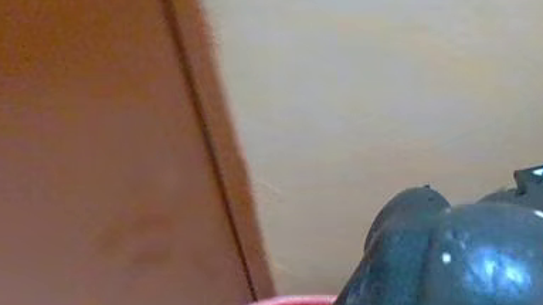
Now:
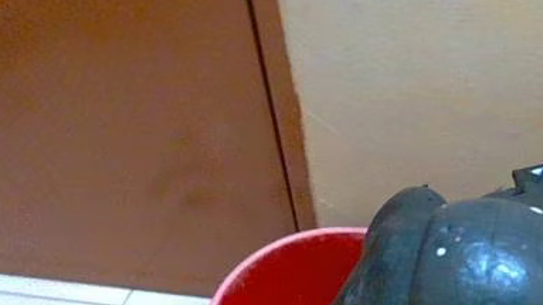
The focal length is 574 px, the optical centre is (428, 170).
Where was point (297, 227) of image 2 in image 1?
[253, 294]
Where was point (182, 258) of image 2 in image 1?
out of view
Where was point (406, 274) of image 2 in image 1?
on the gripper
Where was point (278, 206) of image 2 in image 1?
[231, 272]
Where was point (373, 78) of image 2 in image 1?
[325, 140]
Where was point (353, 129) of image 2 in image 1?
[307, 192]
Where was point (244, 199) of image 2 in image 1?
[194, 266]
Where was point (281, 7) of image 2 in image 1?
[221, 69]
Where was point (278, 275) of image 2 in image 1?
out of view
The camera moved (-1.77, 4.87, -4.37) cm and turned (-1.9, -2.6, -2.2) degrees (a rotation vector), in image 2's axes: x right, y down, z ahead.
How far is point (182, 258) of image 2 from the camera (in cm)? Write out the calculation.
Match in image 1: out of view, so can't triangulate
Depth by eye: about 92.3 cm
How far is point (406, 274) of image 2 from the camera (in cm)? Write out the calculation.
Match in image 1: it moves with the camera, so can't triangulate
Depth by eye: about 6.4 cm
